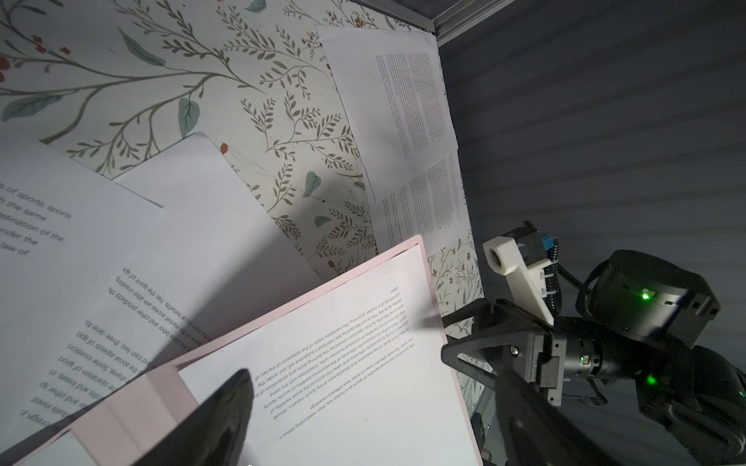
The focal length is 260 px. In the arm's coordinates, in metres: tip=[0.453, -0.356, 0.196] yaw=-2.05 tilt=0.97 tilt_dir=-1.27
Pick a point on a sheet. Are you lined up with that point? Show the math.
Sheet: pixel (76, 224)
Spot straight below the gripper: (215, 325)
Gap right in the picture ~ -0.083 m
Gap up in the picture ~ 0.067 m
Picture right, in the arm's axes = (cos(yaw), sin(yaw)) = (cos(-2.05), sin(-2.05)) = (-0.461, -0.887)
Picture up, in the arm's axes = (-sin(yaw), cos(yaw)) = (0.887, -0.461)
Move = gap right * picture right + gap up * picture up = -0.083 * (-0.461, -0.887) + 0.067 * (0.887, -0.461) = (0.098, 0.043) m
Target = tip + move = (0.453, -0.356) + (0.098, 0.043) = (0.551, -0.313) m
Length of the move = sqrt(0.098**2 + 0.043**2) = 0.107 m
Lined up (within 0.02 m)? 0.107 >= 0.02, so no
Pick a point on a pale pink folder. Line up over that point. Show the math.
Pale pink folder: pixel (122, 428)
Spot straight below the gripper: (215, 325)
Gap right in the picture ~ -0.050 m
Gap up in the picture ~ -0.054 m
Picture right, in the arm's axes = (cos(yaw), sin(yaw)) = (cos(-2.05), sin(-2.05)) = (-0.461, -0.887)
Picture up, in the arm's axes = (-sin(yaw), cos(yaw)) = (0.887, -0.461)
Move = gap right * picture right + gap up * picture up = -0.050 * (-0.461, -0.887) + (-0.054) * (0.887, -0.461) = (-0.025, 0.069) m
Target = tip + move = (0.453, -0.356) + (-0.025, 0.069) = (0.428, -0.287) m
Length of the move = sqrt((-0.025)**2 + 0.069**2) = 0.073 m
Lined up already (within 0.02 m)? 0.073 >= 0.02, so no
